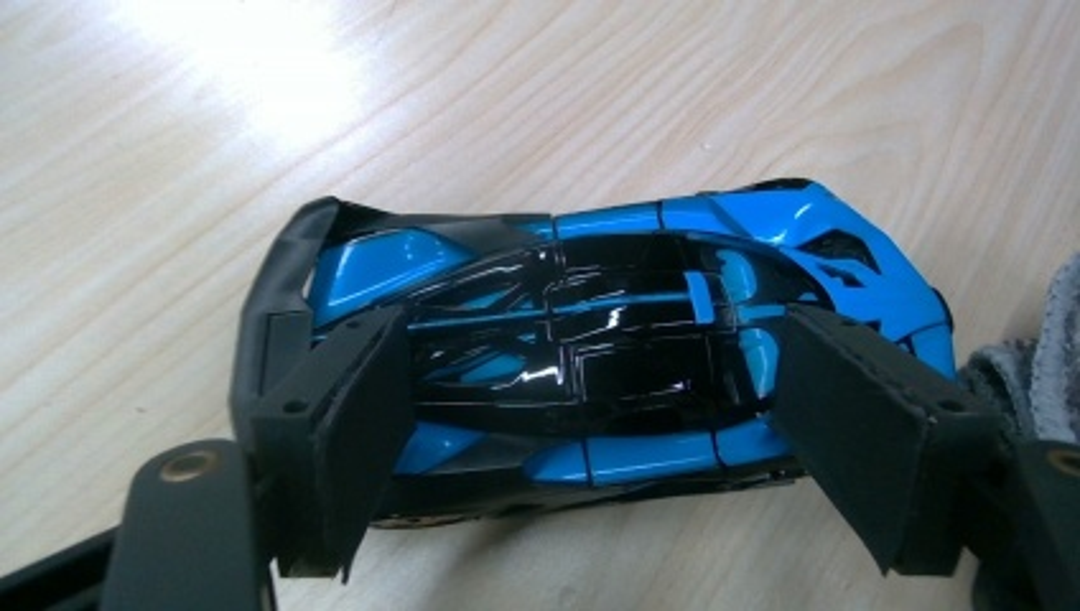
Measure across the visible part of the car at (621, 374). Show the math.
Real size: about 6.4 cm
Edge pixels: (614, 207), (627, 499)
Size in the image = sqrt((627 - 614)^2 + (499 - 207)^2) = 292 px
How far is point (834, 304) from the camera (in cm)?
11.7
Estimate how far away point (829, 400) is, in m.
0.080
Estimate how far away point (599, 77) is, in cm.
18.4
